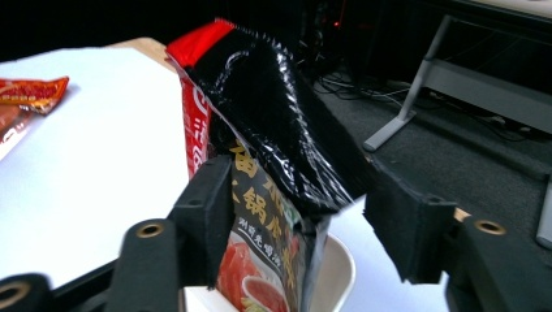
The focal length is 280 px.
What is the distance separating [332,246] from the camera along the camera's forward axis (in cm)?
18.2

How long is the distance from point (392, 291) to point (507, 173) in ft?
4.99

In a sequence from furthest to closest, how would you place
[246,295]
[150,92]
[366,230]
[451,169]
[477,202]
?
[451,169]
[477,202]
[150,92]
[366,230]
[246,295]

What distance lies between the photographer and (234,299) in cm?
18.0

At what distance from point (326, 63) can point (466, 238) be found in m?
2.01

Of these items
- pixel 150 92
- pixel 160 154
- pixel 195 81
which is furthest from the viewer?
pixel 150 92

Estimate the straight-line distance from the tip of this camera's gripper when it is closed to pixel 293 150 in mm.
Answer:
34

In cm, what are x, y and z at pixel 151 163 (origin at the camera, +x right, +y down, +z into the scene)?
(-15.2, 0.9, 34.7)

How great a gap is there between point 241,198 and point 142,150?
259mm

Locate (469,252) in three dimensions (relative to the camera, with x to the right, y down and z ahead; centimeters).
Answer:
(4.2, 2.1, 6.0)

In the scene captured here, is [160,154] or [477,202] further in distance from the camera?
[477,202]

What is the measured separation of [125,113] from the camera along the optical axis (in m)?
0.42

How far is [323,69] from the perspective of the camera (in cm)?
193.9

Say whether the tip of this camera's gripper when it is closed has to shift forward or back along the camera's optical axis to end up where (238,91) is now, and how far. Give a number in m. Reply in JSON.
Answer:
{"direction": "back", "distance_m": 0.021}

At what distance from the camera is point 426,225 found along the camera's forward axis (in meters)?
0.07

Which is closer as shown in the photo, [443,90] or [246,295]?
[246,295]

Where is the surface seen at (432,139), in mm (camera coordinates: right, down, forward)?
(854, -88, 1529)

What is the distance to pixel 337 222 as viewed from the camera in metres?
0.30

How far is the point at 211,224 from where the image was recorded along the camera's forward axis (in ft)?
0.24

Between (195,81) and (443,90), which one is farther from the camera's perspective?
(443,90)

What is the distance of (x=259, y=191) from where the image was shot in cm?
14.4

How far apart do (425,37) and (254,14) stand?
3.363ft

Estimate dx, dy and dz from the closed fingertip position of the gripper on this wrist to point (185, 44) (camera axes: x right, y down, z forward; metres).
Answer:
(-0.055, -0.064, 0.033)

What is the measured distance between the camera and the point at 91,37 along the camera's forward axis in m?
1.20

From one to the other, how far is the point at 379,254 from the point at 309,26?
5.449ft

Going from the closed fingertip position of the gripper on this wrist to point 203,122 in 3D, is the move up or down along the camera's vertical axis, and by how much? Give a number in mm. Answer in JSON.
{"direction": "up", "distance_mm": 26}

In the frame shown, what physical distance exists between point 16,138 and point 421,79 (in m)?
1.55
